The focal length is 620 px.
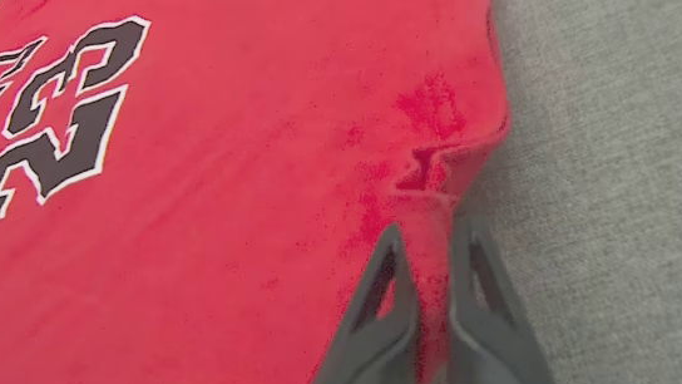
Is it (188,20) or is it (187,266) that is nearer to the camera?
(187,266)

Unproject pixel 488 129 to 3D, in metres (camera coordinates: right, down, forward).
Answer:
(0.034, -0.014, 0.140)

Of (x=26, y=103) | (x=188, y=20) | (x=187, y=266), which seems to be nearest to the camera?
(x=187, y=266)

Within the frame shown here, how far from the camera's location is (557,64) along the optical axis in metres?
0.15

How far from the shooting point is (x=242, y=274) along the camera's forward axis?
0.523ft

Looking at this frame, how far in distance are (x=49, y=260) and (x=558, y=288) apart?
0.16m

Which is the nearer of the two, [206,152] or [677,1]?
[677,1]

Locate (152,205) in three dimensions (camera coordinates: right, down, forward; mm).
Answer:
(-55, 4, 193)

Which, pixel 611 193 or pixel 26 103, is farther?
pixel 26 103

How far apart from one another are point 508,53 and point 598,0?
0.03 m

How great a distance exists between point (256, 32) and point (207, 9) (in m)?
0.04

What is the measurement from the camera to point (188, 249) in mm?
175

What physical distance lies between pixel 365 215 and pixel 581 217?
4.9 cm

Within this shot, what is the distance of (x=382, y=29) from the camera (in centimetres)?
17.9

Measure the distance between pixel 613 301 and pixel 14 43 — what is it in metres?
0.33

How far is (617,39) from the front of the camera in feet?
0.48

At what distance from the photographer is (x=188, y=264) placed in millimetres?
172

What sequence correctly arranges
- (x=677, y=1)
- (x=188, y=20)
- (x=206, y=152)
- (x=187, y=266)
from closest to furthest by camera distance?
(x=677, y=1), (x=187, y=266), (x=206, y=152), (x=188, y=20)

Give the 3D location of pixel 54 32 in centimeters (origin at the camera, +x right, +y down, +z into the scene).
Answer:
(-13.5, -7.6, 31.3)

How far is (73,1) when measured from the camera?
0.32m

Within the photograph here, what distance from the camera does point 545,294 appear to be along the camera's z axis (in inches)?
4.96

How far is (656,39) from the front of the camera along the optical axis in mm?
140

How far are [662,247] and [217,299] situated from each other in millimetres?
105
